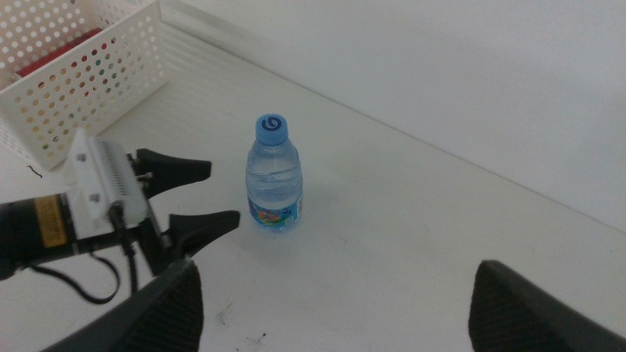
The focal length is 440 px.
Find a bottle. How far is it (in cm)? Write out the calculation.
Position in the image: (272, 166)
Endpoints: (246, 172), (300, 172)
Span in pixels = 300 − 246 = 54 px
Real span ≈ 5.9 cm
Depth = focal length × real span / span in pixels = 440 × 5.9 / 54 = 48.1 cm
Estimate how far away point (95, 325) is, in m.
0.083
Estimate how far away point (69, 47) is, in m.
0.696
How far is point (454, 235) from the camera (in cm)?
56.6
